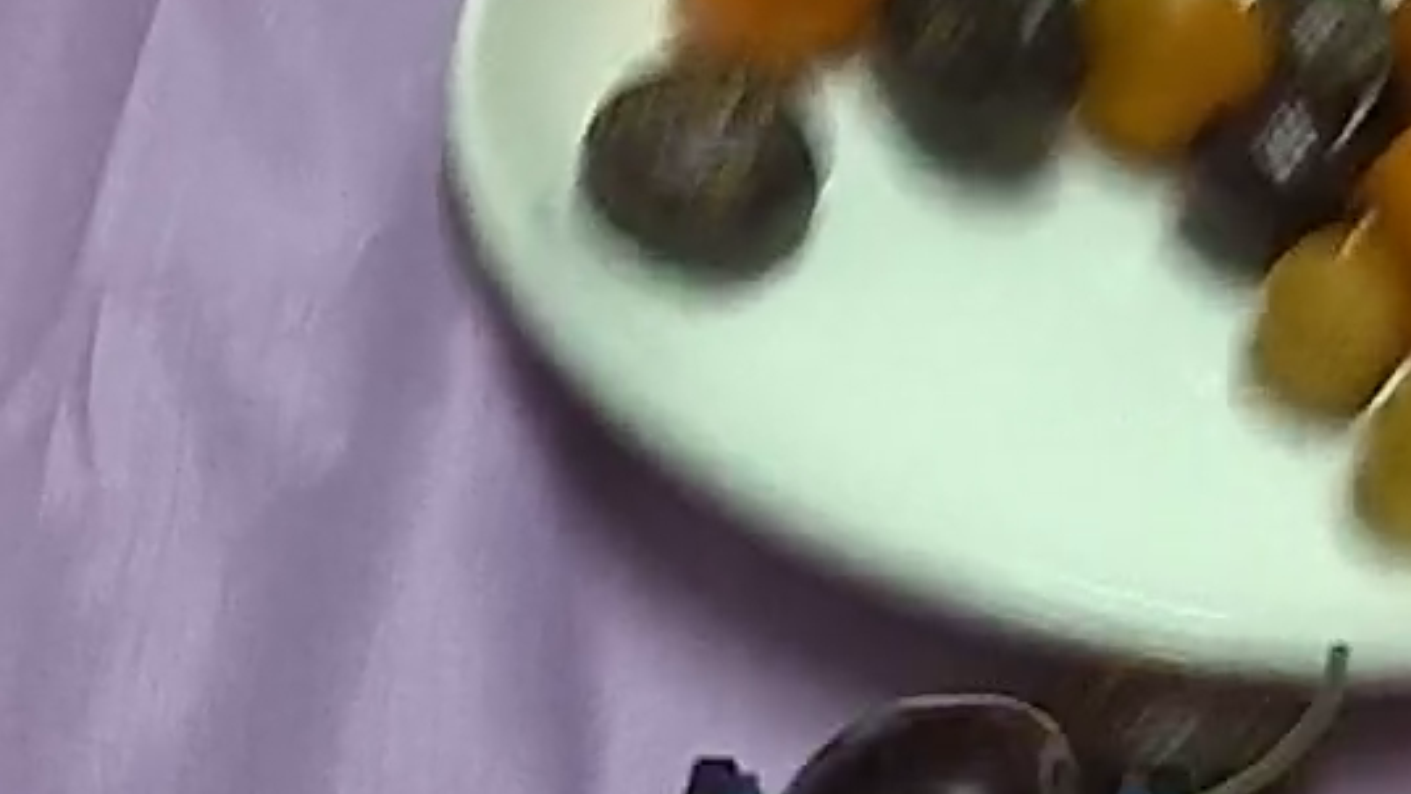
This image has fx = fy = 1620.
The true width of the dark wrinkled fruit near (692, 153) is 4 cm.
The distance from the white oval plate near (984, 403) to the dark wrinkled fruit near (692, 153) is 6 cm.
Measured from the camera, the dark wrinkled fruit near (692, 153) is 25 cm away.
